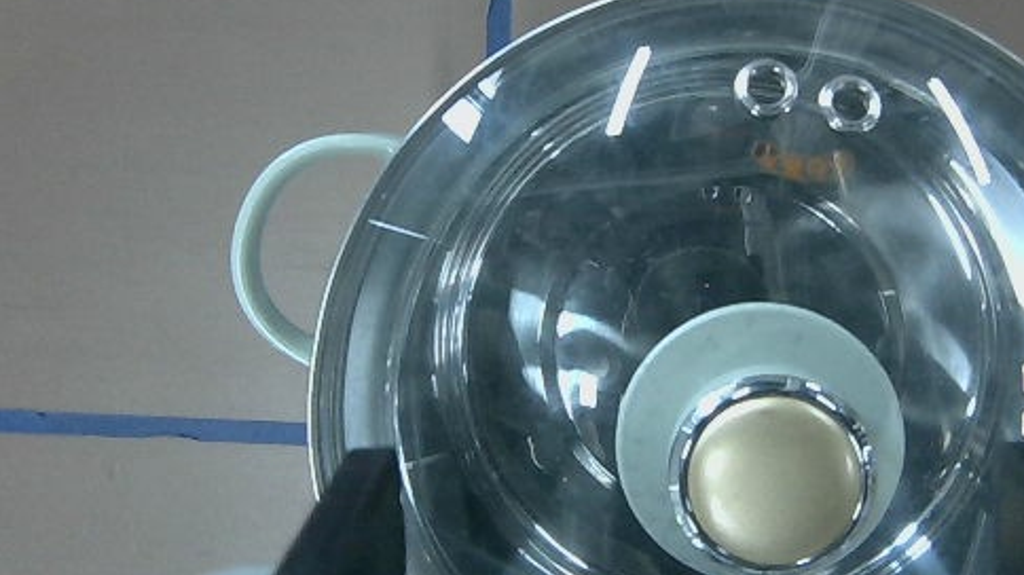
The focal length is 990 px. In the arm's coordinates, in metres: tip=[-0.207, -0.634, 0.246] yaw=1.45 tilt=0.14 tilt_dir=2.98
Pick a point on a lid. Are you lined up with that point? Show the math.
Lid: at (656, 438)
Going straight down, the gripper lands at: (680, 385)
Gap right in the picture ~ -0.006 m
Gap up in the picture ~ -0.013 m
Picture right, in the arm's axes = (cos(yaw), sin(yaw)) = (cos(1.45), sin(1.45)) = (0.121, 0.993)
Picture up, in the arm's axes = (-sin(yaw), cos(yaw)) = (-0.993, 0.121)
Move = gap right * picture right + gap up * picture up = -0.006 * (0.121, 0.993) + (-0.013) * (-0.993, 0.121) = (0.012, -0.008) m
New position = tip + move = (-0.207, -0.634) + (0.012, -0.008) = (-0.195, -0.642) m
Length of the move = sqrt(0.012**2 + (-0.008)**2) = 0.014 m
Lined up (within 0.02 m)? 0.014 < 0.02, so yes
